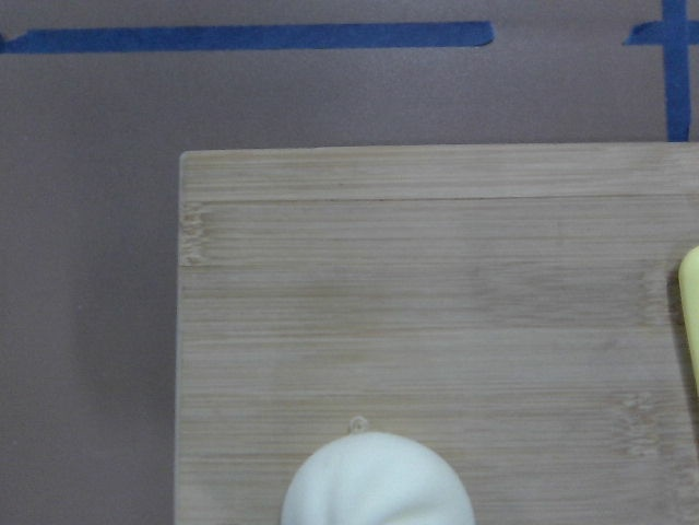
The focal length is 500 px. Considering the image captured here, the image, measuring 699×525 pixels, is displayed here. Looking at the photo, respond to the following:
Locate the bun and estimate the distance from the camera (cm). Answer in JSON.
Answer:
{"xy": [377, 482], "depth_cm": 15.0}

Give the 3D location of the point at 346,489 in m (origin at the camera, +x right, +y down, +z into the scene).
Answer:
(-0.001, 0.068, 0.151)

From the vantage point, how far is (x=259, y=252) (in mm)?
179

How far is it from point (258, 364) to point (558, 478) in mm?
110

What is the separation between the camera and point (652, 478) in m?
0.17

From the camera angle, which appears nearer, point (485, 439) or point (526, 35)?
point (485, 439)

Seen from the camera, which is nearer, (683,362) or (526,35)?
(683,362)

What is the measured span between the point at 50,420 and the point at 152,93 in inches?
5.15

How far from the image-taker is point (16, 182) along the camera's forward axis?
19.6 cm

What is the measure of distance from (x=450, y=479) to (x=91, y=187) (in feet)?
0.55

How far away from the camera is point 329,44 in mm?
198

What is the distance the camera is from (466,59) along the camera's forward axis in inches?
7.76

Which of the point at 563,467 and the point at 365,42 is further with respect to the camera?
the point at 365,42

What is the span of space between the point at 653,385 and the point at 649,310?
26 mm

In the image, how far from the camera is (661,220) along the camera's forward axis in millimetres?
177

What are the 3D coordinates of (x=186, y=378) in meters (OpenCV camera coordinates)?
(-0.057, 0.041, 0.176)

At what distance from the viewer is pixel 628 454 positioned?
0.565 ft

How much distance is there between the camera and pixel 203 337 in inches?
6.97
